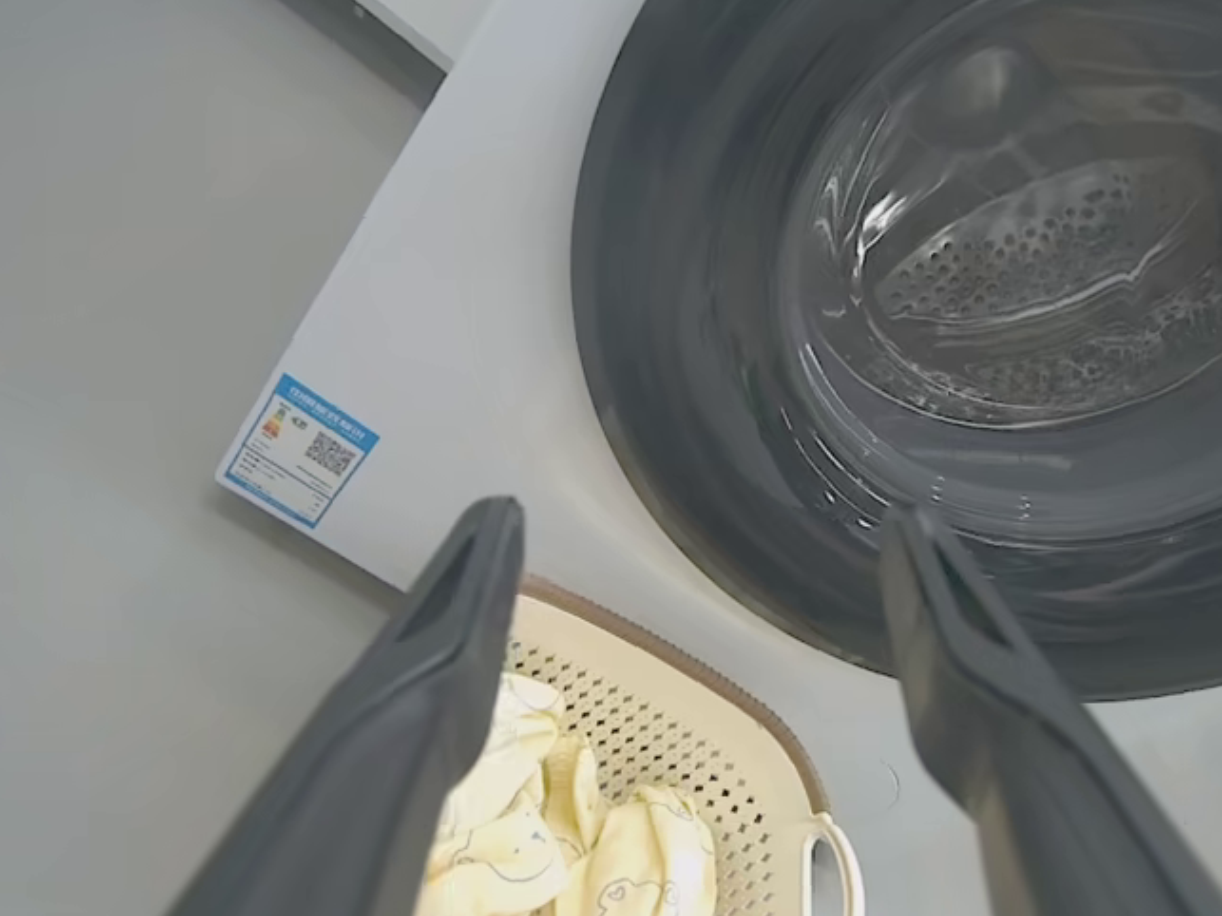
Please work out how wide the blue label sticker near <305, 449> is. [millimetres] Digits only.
62

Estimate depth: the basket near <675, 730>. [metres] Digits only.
0.613

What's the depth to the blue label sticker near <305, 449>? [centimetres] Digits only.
55.9

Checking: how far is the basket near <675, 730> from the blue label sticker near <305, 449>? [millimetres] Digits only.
292

